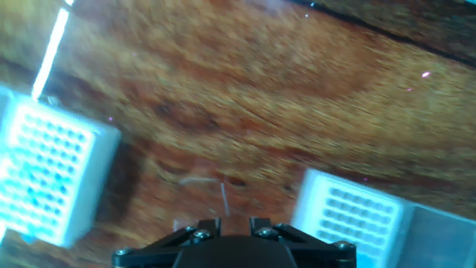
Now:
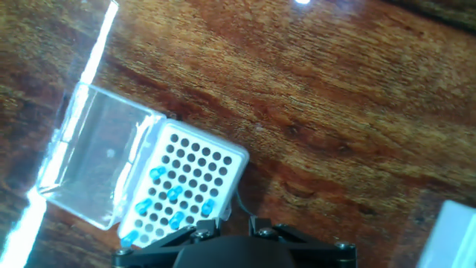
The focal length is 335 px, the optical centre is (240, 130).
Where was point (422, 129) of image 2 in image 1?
[283, 103]
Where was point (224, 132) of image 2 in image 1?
[97, 114]
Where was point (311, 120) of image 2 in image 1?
[180, 100]
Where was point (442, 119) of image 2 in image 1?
[300, 93]
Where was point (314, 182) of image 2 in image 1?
[186, 158]
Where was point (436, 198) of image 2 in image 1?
[301, 167]
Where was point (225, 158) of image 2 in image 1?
[80, 137]
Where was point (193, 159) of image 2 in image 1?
[46, 138]
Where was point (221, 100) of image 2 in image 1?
[92, 84]
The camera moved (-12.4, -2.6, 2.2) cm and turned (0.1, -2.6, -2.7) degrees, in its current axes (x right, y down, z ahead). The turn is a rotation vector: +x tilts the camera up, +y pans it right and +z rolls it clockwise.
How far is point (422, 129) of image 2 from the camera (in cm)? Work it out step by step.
In image 1: (283, 103)
Lens distortion: small
Corrected for the turn = (283, 103) rotated by (-0.1, 2.6, 2.7) degrees = (300, 106)
Disparity in x = 300 - 422 = -122 px
Pixels from centre = 300 - 240 = 60 px
Depth = (focal length * move right - pixels from centre * move ahead) / disparity = (335 * (-12.4) - 60 * 2.2) / (-122) = (-4154 - 132) / (-122) = -4286 / (-122) = 35.1 cm
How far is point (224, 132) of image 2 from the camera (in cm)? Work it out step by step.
In image 1: (97, 114)
Lens distortion: small
Corrected for the turn = (97, 114) rotated by (-0.1, 2.6, 2.7) degrees = (116, 109)
Disparity in x = 116 - 224 = -108 px
Pixels from centre = 116 - 240 = -124 px
Depth = (focal length * move right - pixels from centre * move ahead) / disparity = (335 * (-12.4) - (-124) * 2.2) / (-108) = (-4154 - (-272.8)) / (-108) = -3881.2 / (-108) = 35.9 cm
